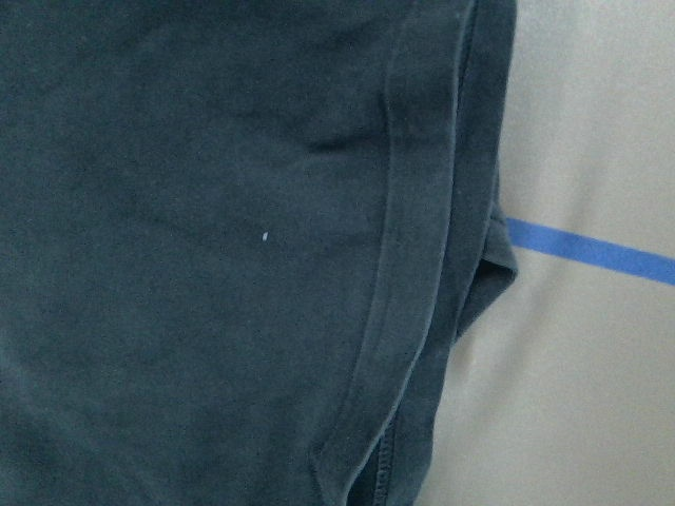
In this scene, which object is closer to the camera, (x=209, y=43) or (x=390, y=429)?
(x=209, y=43)

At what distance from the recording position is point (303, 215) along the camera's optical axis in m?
0.17

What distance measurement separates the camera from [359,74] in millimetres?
164

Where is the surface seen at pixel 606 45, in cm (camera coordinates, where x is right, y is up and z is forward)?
(9.4, 7.3, 17.1)

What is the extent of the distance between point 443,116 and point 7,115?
0.15 m

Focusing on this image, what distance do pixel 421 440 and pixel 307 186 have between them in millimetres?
106

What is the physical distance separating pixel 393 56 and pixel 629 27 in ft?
0.28

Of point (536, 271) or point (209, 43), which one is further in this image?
point (536, 271)

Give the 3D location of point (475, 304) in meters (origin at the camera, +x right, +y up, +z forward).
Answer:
(0.050, -0.020, 0.181)

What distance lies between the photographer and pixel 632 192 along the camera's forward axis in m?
0.18

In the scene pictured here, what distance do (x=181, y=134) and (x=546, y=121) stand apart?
0.424 ft

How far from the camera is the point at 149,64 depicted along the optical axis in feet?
0.54

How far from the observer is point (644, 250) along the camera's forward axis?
18.4cm

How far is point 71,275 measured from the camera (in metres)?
0.17

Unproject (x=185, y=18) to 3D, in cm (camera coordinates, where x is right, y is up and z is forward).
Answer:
(-5.1, 7.8, 16.2)

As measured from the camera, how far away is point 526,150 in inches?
6.98

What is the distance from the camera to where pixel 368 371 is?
0.18 metres

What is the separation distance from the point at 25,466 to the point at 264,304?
116mm

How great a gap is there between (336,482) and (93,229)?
0.13 meters

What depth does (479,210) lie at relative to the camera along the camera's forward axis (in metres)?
0.17
